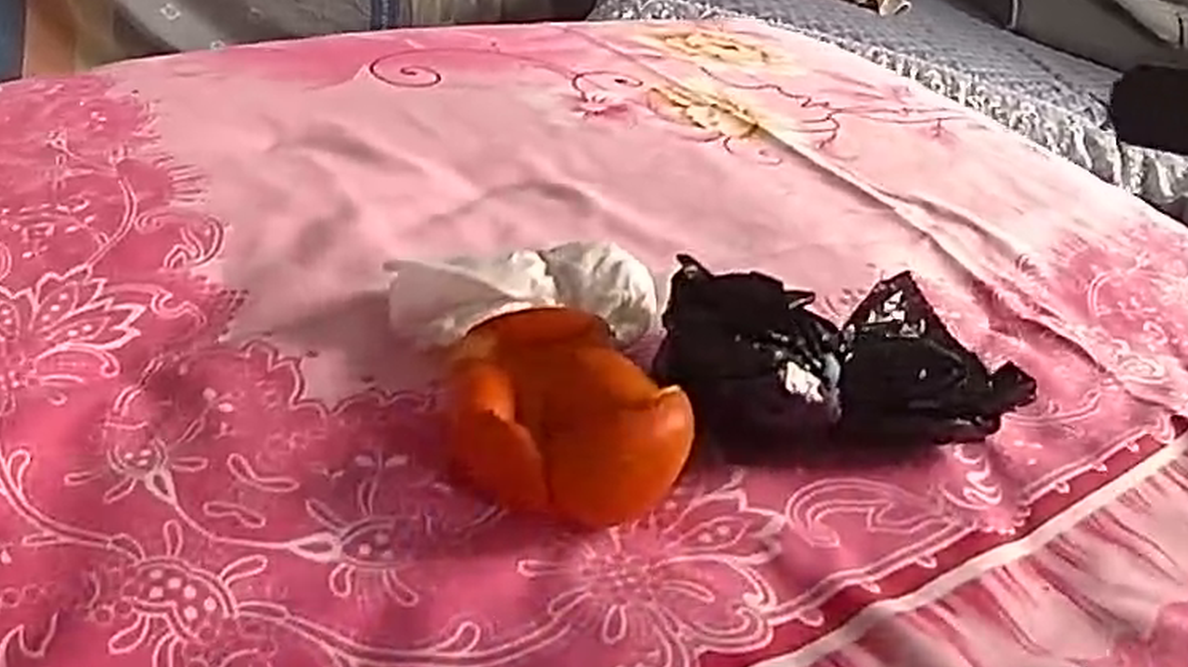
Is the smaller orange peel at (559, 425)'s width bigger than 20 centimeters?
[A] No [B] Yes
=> [A] No
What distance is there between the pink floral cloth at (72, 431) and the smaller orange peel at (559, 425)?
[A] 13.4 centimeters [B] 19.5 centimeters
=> [A] 13.4 centimeters
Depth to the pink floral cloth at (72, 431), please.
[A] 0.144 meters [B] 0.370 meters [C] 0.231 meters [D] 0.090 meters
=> [C] 0.231 meters
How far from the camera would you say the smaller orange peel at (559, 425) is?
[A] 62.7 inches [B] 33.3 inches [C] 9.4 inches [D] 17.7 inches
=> [C] 9.4 inches
